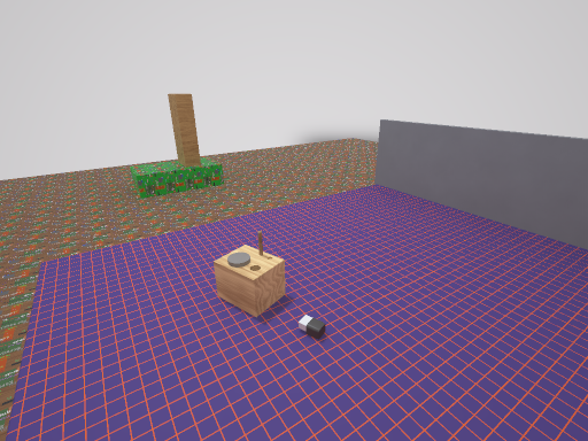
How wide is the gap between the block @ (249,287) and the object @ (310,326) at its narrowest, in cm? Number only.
6.7
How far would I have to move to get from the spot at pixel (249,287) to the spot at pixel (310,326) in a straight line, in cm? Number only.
10.3
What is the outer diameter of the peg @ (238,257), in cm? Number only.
3.5
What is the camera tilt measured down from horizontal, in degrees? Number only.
23
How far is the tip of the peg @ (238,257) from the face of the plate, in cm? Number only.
0.7
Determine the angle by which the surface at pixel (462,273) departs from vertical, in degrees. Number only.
90
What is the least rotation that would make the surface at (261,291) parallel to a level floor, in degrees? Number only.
90
